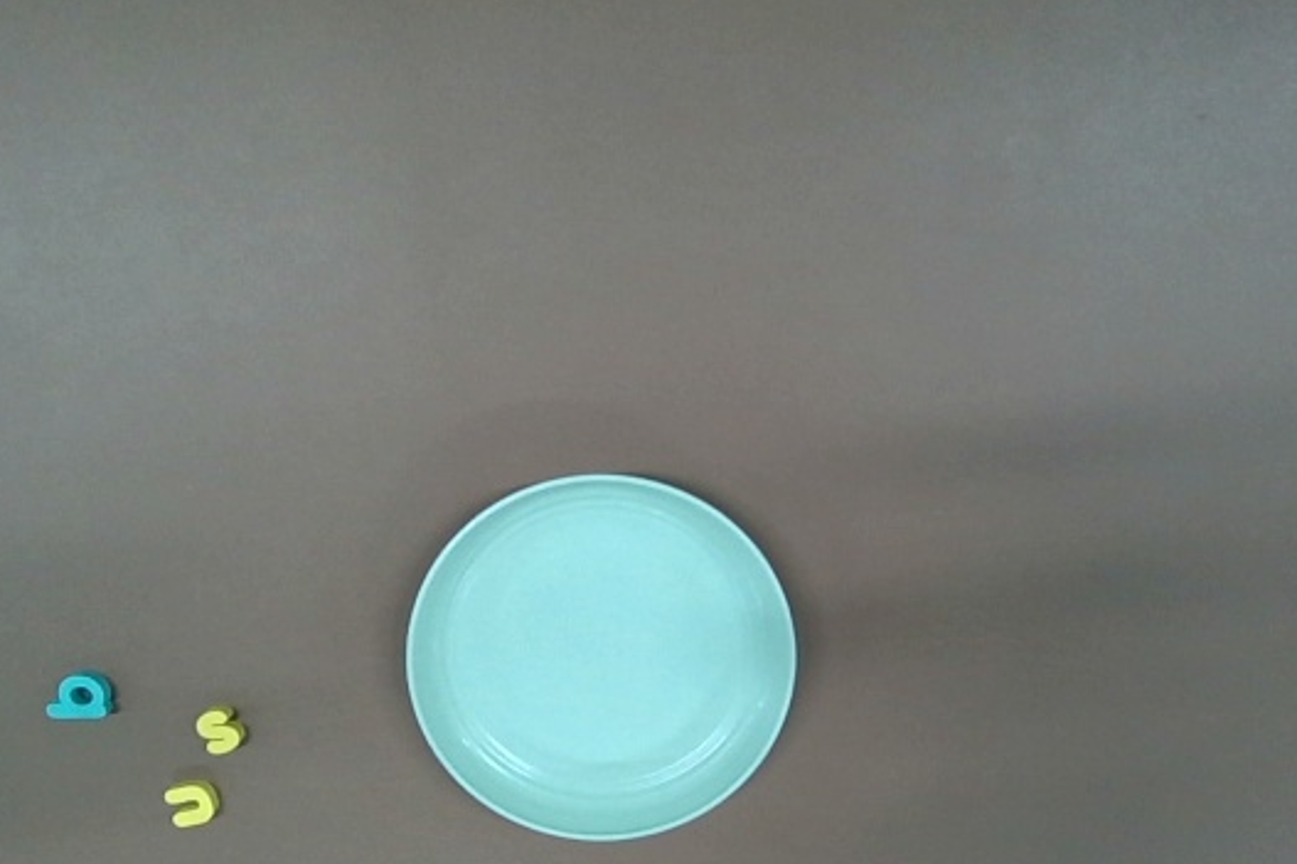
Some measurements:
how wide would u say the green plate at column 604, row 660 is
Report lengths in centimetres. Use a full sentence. Width-wise, the green plate at column 604, row 660 comes in at 20 centimetres.
